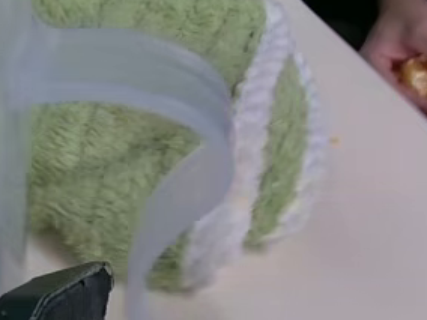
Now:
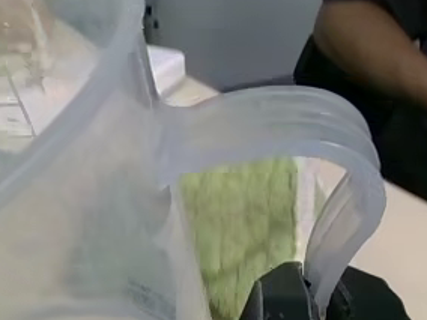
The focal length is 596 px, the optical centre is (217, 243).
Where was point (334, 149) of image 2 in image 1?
moved
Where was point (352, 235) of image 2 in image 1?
moved
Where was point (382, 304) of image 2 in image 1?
on the gripper
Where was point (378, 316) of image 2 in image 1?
on the gripper
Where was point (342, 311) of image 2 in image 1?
on the gripper
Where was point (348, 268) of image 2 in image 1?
on the gripper
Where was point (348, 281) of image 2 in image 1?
on the gripper
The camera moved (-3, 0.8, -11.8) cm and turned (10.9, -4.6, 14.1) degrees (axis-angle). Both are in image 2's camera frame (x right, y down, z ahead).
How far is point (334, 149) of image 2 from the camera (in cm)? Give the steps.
Match in image 1: it moved, so can't triangulate
Estimated depth ≈ 7.9 cm
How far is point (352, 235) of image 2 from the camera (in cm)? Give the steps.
Match in image 1: it moved, so can't triangulate
Estimated depth ≈ 8.0 cm
